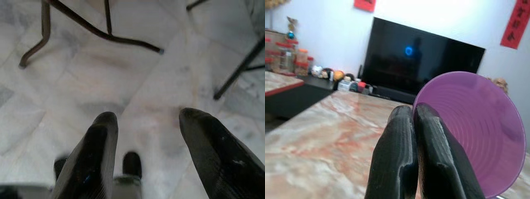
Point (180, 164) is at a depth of six hundred forty millimetres.
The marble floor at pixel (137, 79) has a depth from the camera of seven hundred fourteen millimetres.
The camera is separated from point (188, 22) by seven hundred eighty-four millimetres.
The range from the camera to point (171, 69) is seven hundred fifteen millimetres.
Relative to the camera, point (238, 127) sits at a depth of six hundred fifty-eight millimetres.
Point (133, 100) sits six hundred ninety-seven millimetres from the camera.
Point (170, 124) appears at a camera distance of six hundred seventy-one millimetres.
